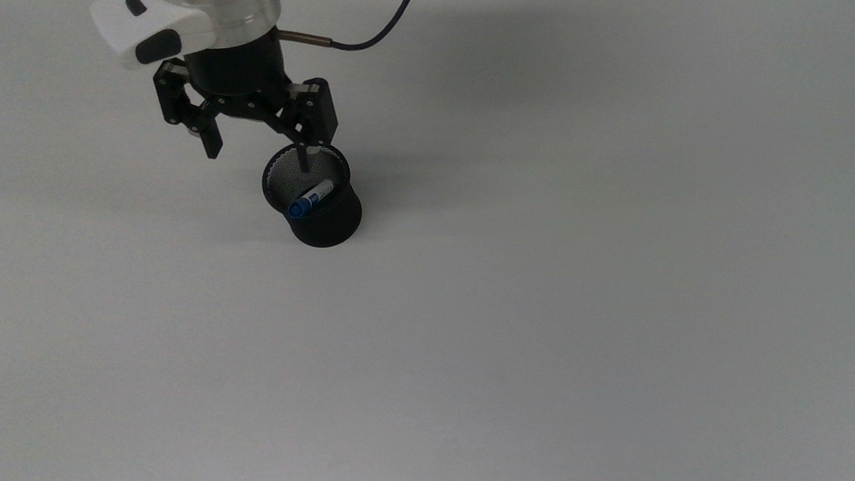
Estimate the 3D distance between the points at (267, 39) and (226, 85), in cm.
4.9
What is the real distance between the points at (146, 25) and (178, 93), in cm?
14.2
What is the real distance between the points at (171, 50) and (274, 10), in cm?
7.9
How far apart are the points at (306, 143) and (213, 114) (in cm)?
8.0
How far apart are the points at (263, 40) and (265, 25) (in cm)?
2.2
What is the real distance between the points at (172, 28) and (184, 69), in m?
0.121
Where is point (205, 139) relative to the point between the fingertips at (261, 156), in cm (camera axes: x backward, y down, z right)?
2.8, -1.4, -4.2
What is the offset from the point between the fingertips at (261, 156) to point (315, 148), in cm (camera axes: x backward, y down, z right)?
1.8, -0.6, 5.7
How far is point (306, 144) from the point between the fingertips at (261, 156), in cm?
6.9
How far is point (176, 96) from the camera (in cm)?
66.1
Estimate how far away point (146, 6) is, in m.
0.539
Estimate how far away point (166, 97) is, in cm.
65.9
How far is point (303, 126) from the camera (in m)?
0.696
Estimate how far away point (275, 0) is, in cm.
57.9
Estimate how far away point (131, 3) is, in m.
0.542
